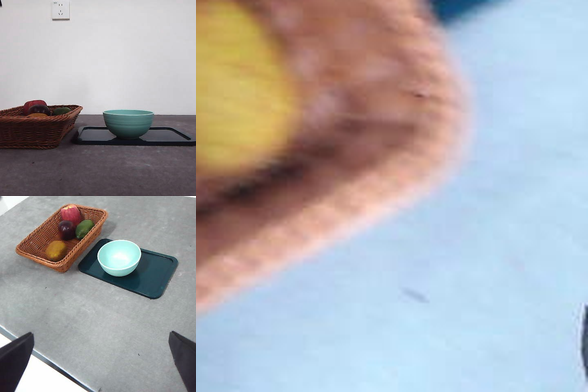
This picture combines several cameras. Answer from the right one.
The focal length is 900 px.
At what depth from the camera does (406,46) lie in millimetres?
330

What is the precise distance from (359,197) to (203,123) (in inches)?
2.55

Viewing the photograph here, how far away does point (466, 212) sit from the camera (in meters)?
0.392

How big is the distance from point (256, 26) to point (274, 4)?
42 millimetres

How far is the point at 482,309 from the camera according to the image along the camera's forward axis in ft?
1.277

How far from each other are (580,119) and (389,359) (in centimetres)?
13.2

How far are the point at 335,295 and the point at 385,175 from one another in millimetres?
79

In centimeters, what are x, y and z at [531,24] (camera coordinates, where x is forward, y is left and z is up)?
(40.0, -6.2, 7.6)

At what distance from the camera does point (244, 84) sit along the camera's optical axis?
1.090ft

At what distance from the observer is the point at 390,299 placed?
0.386 meters

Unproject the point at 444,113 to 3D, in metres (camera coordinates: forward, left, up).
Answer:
(0.328, -0.019, 0.030)

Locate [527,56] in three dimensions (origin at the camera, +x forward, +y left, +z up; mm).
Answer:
(399, -60, 62)

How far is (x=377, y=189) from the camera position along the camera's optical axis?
32.6 cm

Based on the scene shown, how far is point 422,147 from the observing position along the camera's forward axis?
1.076 ft

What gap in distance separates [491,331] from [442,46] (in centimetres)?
12.4

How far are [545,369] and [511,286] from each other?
0.036 metres

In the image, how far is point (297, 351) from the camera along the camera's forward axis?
381mm

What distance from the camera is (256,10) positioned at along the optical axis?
1.253ft
